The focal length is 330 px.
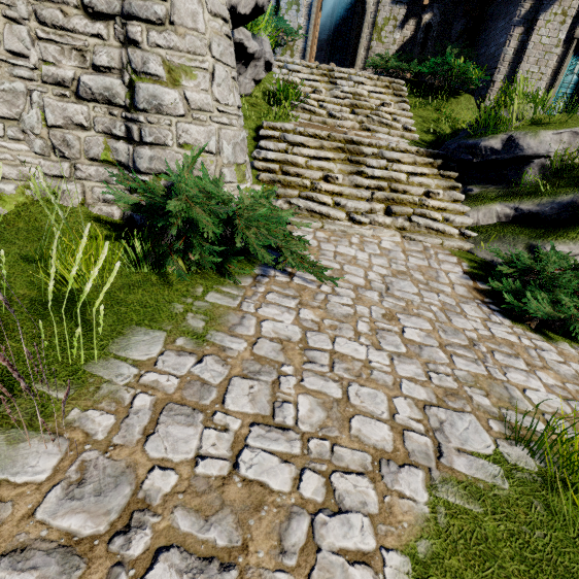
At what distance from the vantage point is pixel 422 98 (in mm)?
11134

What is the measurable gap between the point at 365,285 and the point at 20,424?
13.2 feet

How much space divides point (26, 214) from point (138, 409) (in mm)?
3934

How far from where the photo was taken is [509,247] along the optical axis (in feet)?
20.6

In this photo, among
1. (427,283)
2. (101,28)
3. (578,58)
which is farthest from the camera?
(578,58)

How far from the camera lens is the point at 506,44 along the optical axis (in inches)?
412

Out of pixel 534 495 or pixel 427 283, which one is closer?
pixel 534 495

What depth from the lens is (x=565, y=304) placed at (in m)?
5.01

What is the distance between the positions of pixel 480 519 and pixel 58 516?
2358 mm

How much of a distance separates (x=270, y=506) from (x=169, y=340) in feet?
5.16

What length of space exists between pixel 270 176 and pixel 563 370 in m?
5.74

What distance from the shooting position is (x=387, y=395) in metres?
2.86

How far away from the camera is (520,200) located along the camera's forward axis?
6.97 m

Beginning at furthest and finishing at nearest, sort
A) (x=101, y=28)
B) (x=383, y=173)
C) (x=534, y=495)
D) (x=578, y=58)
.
(x=578, y=58) → (x=383, y=173) → (x=101, y=28) → (x=534, y=495)

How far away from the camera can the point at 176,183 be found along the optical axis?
10.5 feet

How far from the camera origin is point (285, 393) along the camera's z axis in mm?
2609

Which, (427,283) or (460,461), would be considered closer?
(460,461)

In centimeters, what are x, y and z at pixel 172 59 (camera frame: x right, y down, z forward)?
(-148, -292, 416)

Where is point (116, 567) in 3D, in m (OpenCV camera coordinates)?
(-0.76, 1.22, 1.46)

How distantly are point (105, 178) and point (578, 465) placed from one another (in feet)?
19.4

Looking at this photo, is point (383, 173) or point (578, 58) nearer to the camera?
point (383, 173)

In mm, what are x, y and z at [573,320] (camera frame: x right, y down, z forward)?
(3984, 437, 4614)

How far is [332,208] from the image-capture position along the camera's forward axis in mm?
6657
